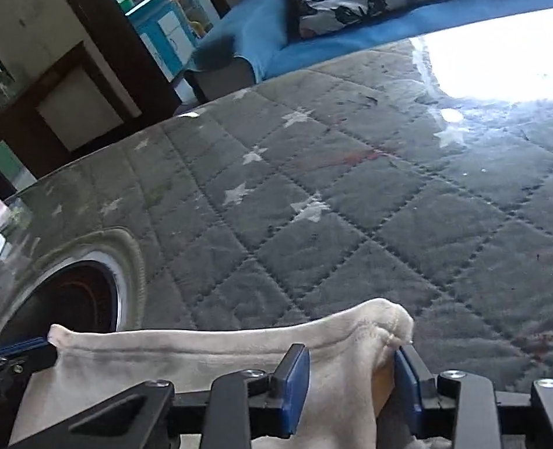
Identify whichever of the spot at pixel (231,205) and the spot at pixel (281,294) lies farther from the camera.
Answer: The spot at pixel (231,205) sits farther back.
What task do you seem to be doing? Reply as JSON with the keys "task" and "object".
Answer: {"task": "handling or folding a piece of fabric", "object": "cream cloth"}
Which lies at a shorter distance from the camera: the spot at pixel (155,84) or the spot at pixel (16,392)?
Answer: The spot at pixel (16,392) is closer to the camera.
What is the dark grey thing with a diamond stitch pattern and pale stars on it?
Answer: It is a quilted-looking cover spread over the surface in front of you.
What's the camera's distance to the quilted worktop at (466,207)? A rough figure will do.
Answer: Roughly 21 centimeters from the viewpoint.
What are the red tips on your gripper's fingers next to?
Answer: The tips are blue, not red; they're next to the cream cloth.
